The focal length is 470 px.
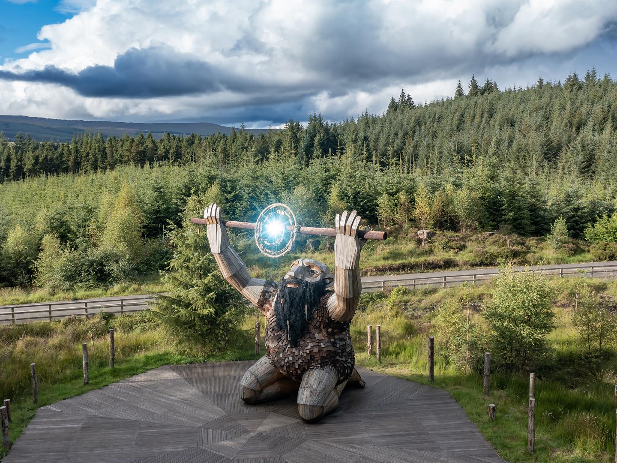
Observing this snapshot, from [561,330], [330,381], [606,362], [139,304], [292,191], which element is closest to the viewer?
[330,381]

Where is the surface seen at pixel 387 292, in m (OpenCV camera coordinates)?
(3.55, 2.73, 21.33)

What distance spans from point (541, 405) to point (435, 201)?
25.3 metres

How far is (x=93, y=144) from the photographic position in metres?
62.5

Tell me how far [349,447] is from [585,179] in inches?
2249

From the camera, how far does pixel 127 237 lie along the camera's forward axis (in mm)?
26414

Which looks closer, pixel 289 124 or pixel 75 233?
pixel 75 233

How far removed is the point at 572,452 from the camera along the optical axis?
7937 millimetres

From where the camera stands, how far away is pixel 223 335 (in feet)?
41.9

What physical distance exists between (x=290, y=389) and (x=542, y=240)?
95.7 ft

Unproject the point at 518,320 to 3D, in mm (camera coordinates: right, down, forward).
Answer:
(4850, 2049, 11052)

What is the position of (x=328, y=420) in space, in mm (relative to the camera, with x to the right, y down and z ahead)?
(372, 3577, 8950)

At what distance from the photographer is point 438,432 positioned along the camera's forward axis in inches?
336

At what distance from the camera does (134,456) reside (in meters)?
7.71

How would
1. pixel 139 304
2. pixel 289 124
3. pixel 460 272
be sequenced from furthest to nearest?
pixel 289 124, pixel 460 272, pixel 139 304

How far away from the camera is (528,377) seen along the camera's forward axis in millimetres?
11153

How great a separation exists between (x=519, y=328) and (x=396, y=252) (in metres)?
19.5

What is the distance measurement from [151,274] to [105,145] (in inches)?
1695

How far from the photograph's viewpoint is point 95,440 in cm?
817

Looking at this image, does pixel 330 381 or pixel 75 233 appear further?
pixel 75 233

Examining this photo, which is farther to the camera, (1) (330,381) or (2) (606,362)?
(2) (606,362)

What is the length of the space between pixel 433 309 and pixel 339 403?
36.0 ft

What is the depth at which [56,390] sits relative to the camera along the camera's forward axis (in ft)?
34.2
